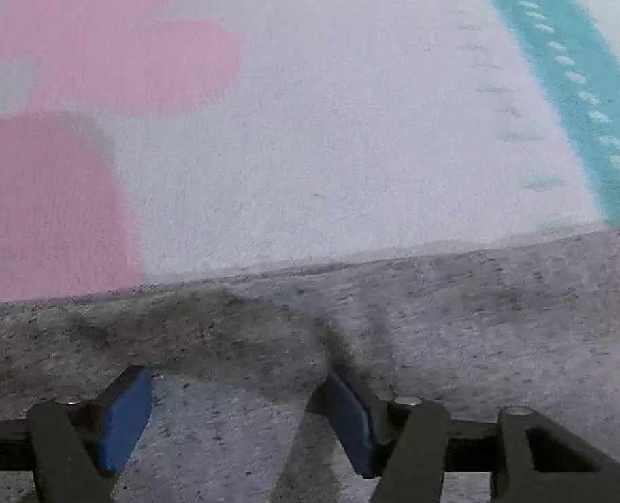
Please estimate how far the spot at pixel (320, 83) lies from the light blue bedspread at (307, 87).
Answer:
Roughly 0.8 centimetres
Could you work out the distance between the pink flower at (62, 41) and the spot at pixel (295, 120)?
Answer:
Roughly 15.2 centimetres
How much distance separates the camera from the light blue bedspread at (307, 87)?
Answer:
Roughly 26.6 centimetres
Which one is less deep in the scene, the spot at pixel (468, 442) or the pink flower at (62, 41)?
Answer:
The spot at pixel (468, 442)
Quick one: depth of the spot at pixel (402, 483)?
Answer:
Roughly 7.3 centimetres
